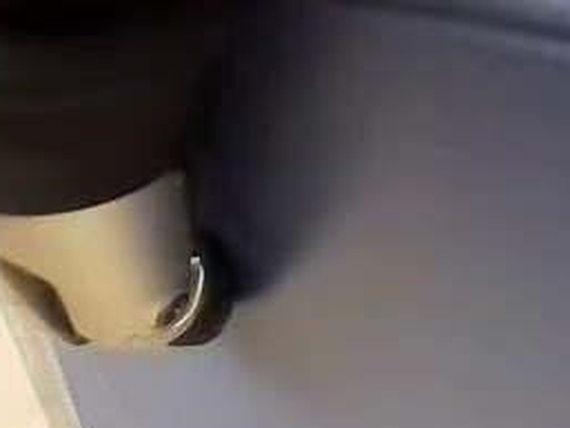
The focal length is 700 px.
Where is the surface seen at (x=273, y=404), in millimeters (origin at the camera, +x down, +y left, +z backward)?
(30, 1, -116)

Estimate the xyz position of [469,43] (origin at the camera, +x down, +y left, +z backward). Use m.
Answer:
(-0.017, -0.018, -0.065)

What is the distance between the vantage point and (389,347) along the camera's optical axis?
9.4cm

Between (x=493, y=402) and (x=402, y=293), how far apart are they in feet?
0.06

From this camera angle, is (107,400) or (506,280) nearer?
(506,280)

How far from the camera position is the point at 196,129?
3.33 inches

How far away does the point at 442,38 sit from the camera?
0.07 meters

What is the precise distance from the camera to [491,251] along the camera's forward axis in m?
0.08

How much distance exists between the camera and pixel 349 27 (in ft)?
0.24

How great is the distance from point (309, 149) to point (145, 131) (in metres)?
0.02

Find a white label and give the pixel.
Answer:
(3, 384)

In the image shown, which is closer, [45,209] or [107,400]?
[45,209]

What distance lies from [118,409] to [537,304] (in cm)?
9.6

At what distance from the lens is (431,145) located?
7.4 centimetres

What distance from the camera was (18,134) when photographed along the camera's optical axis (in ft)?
0.23

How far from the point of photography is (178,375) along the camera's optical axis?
4.97 inches

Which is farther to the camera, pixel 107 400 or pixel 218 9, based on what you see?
pixel 107 400
